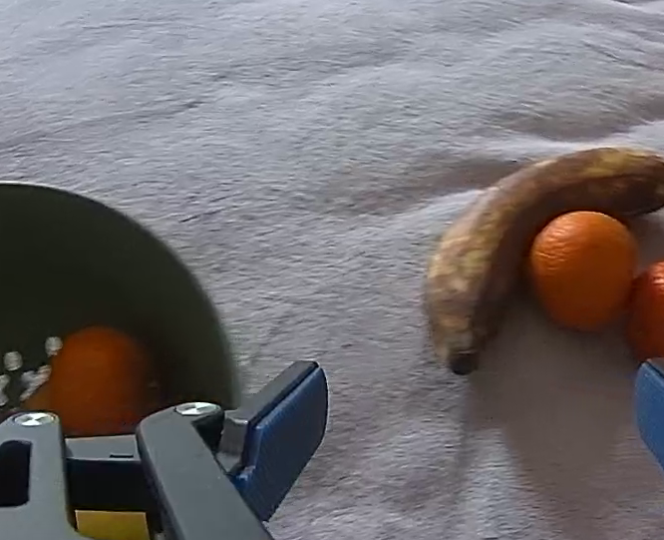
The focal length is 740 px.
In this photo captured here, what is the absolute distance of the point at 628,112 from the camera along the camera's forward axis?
393mm

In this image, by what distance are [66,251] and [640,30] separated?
39.0 cm

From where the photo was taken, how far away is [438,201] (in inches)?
14.15

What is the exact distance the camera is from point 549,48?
17.19 inches

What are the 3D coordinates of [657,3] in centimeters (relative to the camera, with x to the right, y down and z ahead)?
(23.4, -19.5, 48.3)

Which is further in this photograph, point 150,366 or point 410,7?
point 410,7

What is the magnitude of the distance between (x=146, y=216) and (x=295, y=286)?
90mm

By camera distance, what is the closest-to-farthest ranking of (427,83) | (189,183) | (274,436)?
(274,436)
(189,183)
(427,83)

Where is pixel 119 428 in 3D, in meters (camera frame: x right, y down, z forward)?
(-0.074, 0.054, 0.245)

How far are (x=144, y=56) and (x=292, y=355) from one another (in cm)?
25.5

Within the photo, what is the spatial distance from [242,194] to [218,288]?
60mm

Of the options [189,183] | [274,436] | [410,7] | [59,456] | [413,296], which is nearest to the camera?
[59,456]

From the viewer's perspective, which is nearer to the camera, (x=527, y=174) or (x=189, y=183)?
(x=527, y=174)

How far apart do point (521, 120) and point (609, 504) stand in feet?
0.729

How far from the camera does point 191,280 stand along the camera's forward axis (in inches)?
9.11

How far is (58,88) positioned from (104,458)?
0.400 m

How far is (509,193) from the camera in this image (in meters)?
0.314

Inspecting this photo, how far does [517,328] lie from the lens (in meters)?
0.303

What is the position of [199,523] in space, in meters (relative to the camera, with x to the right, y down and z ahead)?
(-0.016, 0.029, 0.081)

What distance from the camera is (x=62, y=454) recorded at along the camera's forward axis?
0.094m

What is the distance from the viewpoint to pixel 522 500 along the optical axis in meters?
0.256

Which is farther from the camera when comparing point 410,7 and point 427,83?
point 410,7

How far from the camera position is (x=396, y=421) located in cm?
28.3
